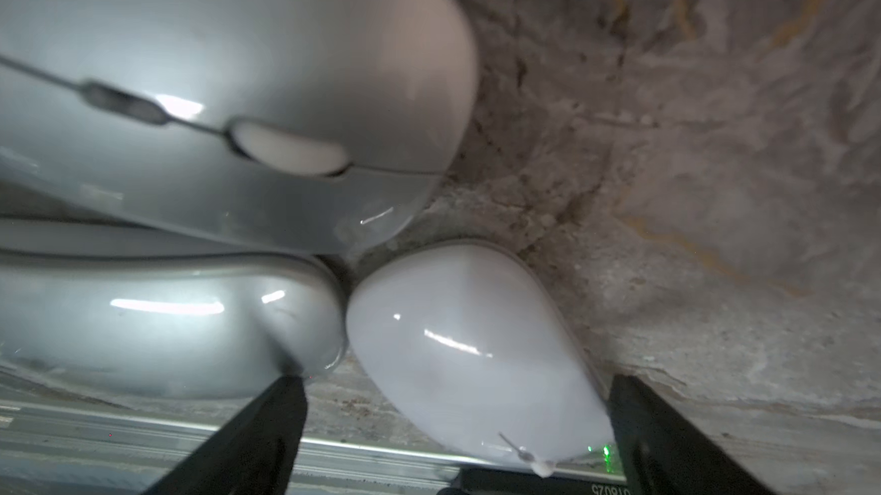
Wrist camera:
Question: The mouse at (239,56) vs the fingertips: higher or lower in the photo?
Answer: The mouse at (239,56) is higher in the photo.

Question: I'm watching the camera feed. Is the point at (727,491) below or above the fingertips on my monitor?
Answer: The point at (727,491) appears below the fingertips in the image.

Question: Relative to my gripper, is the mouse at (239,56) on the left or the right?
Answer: Confirmed: left.

